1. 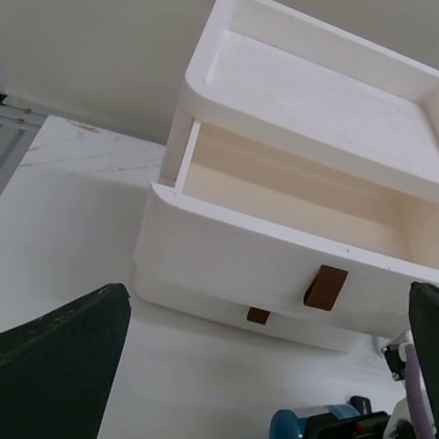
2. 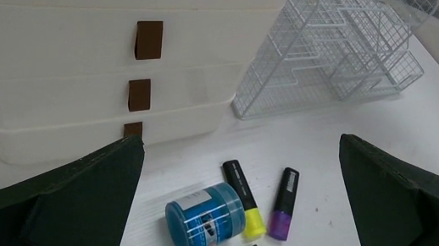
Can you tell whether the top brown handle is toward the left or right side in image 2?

Left.

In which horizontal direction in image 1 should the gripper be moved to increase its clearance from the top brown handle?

Left.

